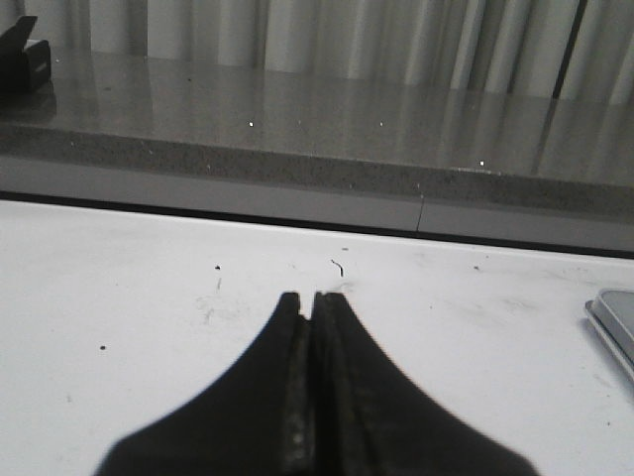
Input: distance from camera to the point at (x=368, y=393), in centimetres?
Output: 7.2 cm.
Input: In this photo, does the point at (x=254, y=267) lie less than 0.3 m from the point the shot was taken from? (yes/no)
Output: No.
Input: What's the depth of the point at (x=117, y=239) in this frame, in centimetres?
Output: 52.9 cm.
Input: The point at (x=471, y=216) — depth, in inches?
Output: 23.1 in.
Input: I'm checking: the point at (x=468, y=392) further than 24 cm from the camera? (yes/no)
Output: Yes.
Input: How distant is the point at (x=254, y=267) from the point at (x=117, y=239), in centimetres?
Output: 15.6 cm.
